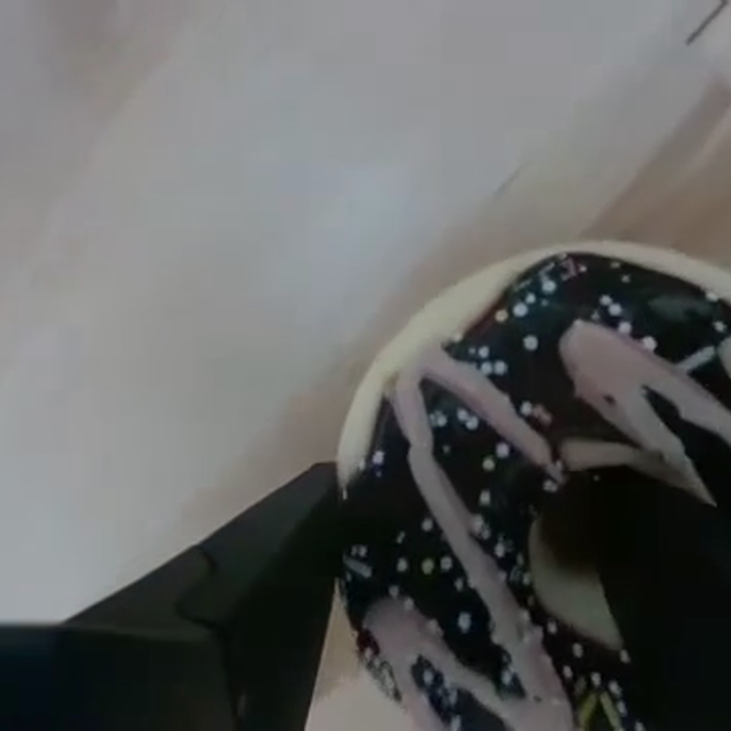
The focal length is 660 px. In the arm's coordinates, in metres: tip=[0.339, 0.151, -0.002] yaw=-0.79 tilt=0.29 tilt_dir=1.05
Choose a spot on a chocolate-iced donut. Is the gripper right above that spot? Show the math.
Chocolate-iced donut: pixel (650, 386)
Going straight down, the gripper lands at: (473, 486)
Error right in the picture ~ 0.023 m
Error up in the picture ~ 0.018 m
Picture right, in the arm's axes = (cos(yaw), sin(yaw)) = (cos(-0.79), sin(-0.79)) = (0.704, -0.710)
Picture up, in the arm's axes = (-sin(yaw), cos(yaw)) = (0.710, 0.704)
Move = error right * picture right + error up * picture up = 0.023 * (0.704, -0.710) + 0.018 * (0.710, 0.704) = (0.029, -0.004) m
New position = tip + move = (0.339, 0.151) + (0.029, -0.004) = (0.368, 0.147) m
Length of the move = sqrt(0.029**2 + (-0.004)**2) = 0.029 m
Lined up (within 0.02 m)? 0.029 >= 0.02, so no
